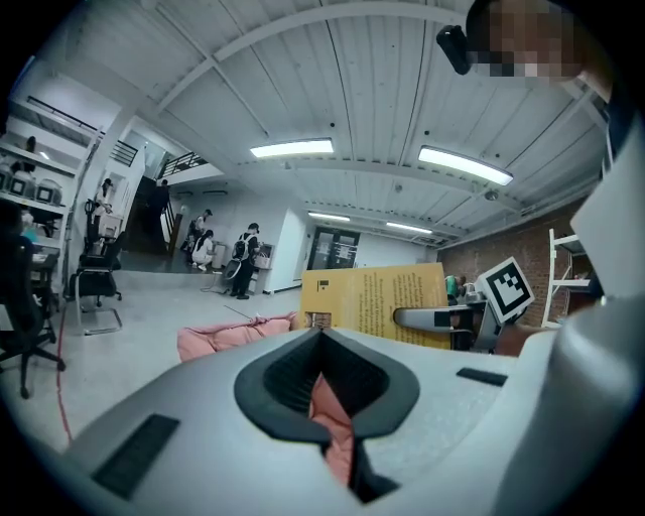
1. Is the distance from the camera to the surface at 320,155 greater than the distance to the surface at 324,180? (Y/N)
N
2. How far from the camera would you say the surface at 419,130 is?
1.33 m
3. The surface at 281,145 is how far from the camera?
1.65 m
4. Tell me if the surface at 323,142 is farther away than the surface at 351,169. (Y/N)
N
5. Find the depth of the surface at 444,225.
3.57 m
